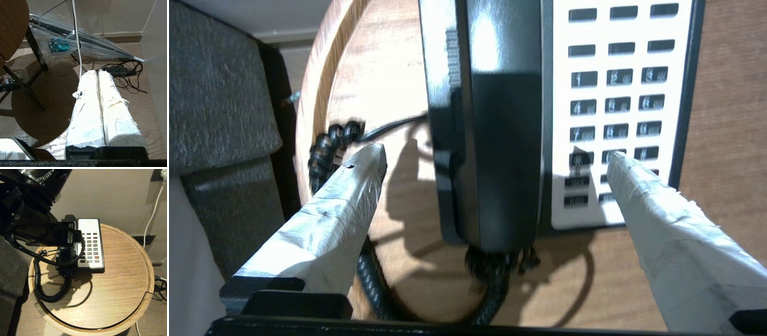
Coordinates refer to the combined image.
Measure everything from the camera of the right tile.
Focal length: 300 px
> Give the depth of the black phone handset at (495, 140) relative to the camera. (in centimeters)
Looks like 13.3 cm.
> Distance from camera to the spot at (536, 289) minus distance to the keys at (616, 105): what is it (centimeters)?
The spot at (536, 289) is farther by 6.1 cm.
> From where this photo was taken, how far away is the spot at (282, 77) (centimeters)?
I'd estimate 72.8 cm.
> Is the spot at (532, 40) less than 20 cm away from where the picture was taken? (yes/no)
yes
